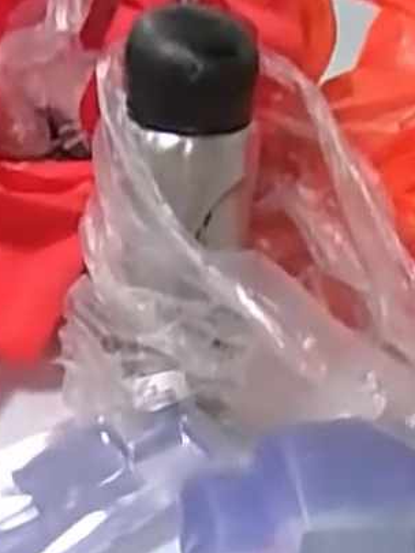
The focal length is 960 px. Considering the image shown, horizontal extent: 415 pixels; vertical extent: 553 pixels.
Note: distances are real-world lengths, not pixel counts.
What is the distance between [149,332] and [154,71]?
117 mm

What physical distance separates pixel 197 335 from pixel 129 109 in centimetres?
10.6

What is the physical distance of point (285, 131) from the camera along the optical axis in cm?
47.4

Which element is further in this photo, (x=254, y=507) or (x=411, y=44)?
(x=411, y=44)

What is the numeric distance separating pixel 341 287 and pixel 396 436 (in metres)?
0.139

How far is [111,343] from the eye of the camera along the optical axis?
1.562 ft

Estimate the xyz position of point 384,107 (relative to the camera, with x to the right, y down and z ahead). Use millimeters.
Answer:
(100, -95, 560)

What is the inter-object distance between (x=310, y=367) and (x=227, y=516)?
0.237 feet

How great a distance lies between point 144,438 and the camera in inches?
19.02

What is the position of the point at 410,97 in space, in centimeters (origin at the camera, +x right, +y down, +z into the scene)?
(11.5, -10.0, 56.1)

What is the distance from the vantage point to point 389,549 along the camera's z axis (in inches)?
16.26

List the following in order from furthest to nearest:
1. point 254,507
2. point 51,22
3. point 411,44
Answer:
point 411,44 → point 51,22 → point 254,507

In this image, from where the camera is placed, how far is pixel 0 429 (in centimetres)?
51.2

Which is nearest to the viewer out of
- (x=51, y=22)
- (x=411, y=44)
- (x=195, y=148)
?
(x=195, y=148)

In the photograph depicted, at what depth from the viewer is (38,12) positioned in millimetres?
559

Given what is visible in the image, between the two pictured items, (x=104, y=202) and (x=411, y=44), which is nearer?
(x=104, y=202)

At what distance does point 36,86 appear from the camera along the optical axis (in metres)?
0.558

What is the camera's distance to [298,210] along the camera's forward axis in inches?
19.94

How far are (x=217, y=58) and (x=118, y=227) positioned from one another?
86 mm

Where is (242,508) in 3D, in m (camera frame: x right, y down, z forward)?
(0.015, 0.097, 0.395)

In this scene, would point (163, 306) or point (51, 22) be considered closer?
point (163, 306)

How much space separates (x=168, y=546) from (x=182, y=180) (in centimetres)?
17.4

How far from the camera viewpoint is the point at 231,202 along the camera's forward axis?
0.457m
